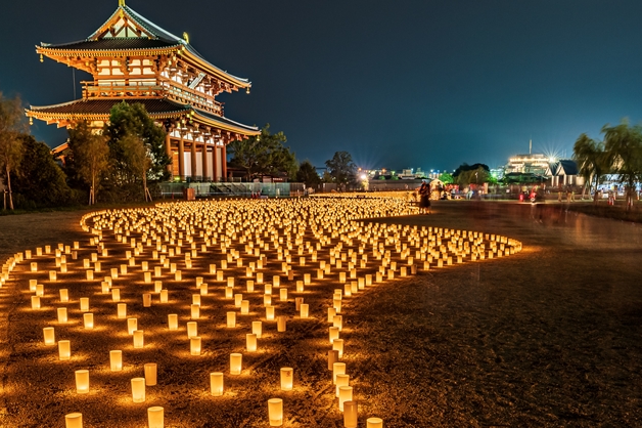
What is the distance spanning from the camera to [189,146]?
140 feet

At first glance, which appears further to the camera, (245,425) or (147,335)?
(147,335)

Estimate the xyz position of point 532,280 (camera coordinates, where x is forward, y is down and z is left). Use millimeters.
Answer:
(8424, 1040, -3326)

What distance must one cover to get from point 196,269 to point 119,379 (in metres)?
5.27

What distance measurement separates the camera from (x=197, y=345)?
486 cm

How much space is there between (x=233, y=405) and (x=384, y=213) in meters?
20.5

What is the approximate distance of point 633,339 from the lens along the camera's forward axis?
529cm

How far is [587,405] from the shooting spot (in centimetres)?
377

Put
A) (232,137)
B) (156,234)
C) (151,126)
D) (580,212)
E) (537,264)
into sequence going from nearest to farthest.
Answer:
(537,264)
(156,234)
(580,212)
(151,126)
(232,137)

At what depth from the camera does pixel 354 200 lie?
37.5m

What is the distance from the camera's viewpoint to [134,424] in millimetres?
3466

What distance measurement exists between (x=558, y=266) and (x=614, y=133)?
2050 cm

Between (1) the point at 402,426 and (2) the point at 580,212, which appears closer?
(1) the point at 402,426

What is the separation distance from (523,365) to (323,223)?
1380 cm

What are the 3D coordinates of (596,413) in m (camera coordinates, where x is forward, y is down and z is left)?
(3.66, 1.37, -1.89)

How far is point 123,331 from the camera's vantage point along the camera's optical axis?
5620 millimetres

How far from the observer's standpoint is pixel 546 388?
13.4 ft

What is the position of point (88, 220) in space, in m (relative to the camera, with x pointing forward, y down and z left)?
(19.61, 0.25, 8.52)

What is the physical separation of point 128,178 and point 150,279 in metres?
25.6

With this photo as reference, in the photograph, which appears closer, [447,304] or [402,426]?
[402,426]

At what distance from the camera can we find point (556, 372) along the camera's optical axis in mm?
4424

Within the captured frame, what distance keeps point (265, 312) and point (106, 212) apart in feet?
62.1

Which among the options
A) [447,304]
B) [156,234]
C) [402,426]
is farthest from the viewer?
[156,234]
